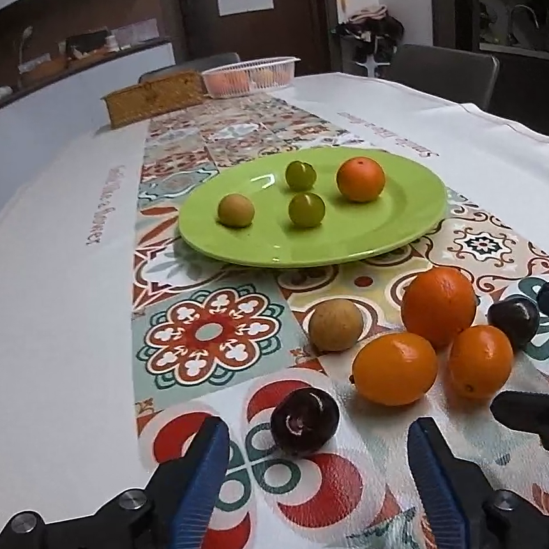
the depth move for the tan fruit at (336,325) to reach the green plate at (365,227), relative to the camera, is farther
Compared with the tan fruit at (336,325), the wicker box at (154,99) sits to the left in the photo.
the wicker box at (154,99) is the destination; in depth from the camera, the tan fruit at (336,325) goes farther
the depth move for the plastic basket at (253,76) to reach the tan fruit at (336,325), relative to the camera, is closer
The horizontal direction the tan fruit at (336,325) must move in the image to reach the plastic basket at (253,76) is left.
